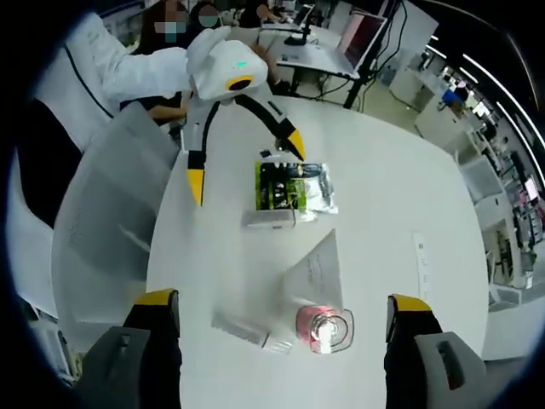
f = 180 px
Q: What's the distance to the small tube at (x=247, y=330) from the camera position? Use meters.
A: Roughly 0.216 m.
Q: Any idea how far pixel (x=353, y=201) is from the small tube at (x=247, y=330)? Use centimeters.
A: Roughly 32.0 cm.
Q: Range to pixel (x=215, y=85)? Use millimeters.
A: Roughly 130 mm.
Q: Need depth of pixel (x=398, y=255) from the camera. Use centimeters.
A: Roughly 33.3 cm.
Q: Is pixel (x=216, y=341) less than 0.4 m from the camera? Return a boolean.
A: True
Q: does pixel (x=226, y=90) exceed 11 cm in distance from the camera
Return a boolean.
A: True
